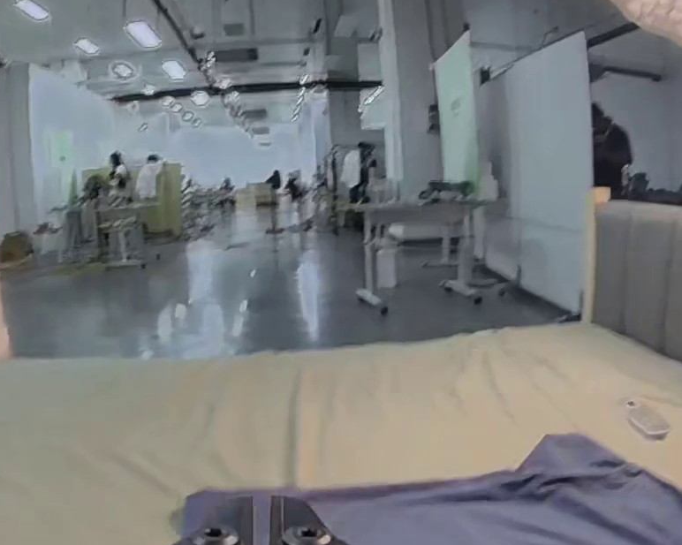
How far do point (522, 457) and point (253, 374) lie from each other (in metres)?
0.60

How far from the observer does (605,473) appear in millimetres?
630

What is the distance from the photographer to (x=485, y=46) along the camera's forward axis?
24.118ft

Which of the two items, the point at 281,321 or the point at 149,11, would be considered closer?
the point at 281,321

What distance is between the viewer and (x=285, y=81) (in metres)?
7.55

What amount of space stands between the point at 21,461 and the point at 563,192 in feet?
10.72

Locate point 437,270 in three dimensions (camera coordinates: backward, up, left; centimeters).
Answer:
(-487.1, 1.9, -94.5)

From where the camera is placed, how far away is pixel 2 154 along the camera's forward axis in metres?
5.87

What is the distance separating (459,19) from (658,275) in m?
6.03

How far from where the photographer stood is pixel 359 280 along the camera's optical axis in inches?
174.49

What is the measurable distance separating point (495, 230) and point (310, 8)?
17.433 ft

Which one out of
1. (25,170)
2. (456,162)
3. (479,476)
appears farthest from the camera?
(25,170)

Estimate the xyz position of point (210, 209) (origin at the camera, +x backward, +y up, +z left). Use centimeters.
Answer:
(-693.4, 90.1, 183.4)

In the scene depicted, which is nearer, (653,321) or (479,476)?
(479,476)

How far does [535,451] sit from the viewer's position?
66.5 cm

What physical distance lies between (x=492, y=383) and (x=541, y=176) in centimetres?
281.4

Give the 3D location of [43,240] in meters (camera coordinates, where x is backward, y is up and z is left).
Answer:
(-5.958, 0.451, 3.973)

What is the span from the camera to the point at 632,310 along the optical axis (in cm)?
117.6

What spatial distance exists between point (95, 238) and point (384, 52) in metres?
4.47

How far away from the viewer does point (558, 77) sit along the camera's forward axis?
2.98 m

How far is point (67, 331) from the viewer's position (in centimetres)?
309.4

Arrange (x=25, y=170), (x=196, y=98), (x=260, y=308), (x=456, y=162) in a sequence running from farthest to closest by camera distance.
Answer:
1. (x=196, y=98)
2. (x=25, y=170)
3. (x=456, y=162)
4. (x=260, y=308)
